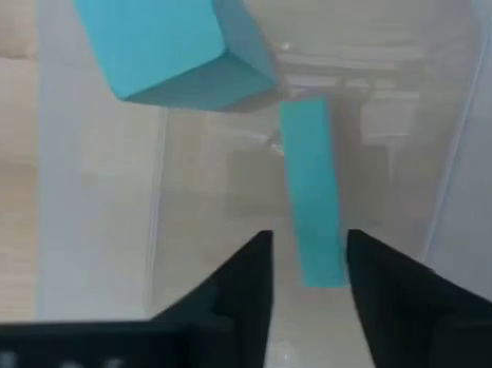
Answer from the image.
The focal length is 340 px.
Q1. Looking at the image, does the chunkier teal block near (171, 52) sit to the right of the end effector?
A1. No.

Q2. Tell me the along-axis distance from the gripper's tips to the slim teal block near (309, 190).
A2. 0.9 cm.

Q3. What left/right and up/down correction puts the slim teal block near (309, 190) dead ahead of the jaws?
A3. Left: 0.2 cm / up: 1.5 cm.

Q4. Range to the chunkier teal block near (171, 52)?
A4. 7.0 cm.

